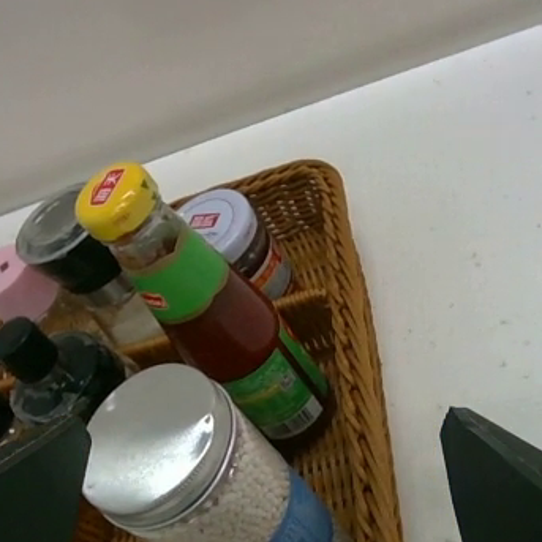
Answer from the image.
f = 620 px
the red sauce bottle, width
No need to be exact. Spell it out.
Answer: Forty-three millimetres.
How broad is the yellow cap? No need to be exact. Spell it out.
Answer: Thirty-one millimetres.
How far is the yellow cap at (117, 198) from the red sauce bottle at (226, 331)? No need to be exact. Spell it out.
Answer: Seventy-nine millimetres.
i need the depth for the silver-lidded jar at (184, 474)
No need to be exact. Spell it out.
Answer: One hundred ninety-nine millimetres.
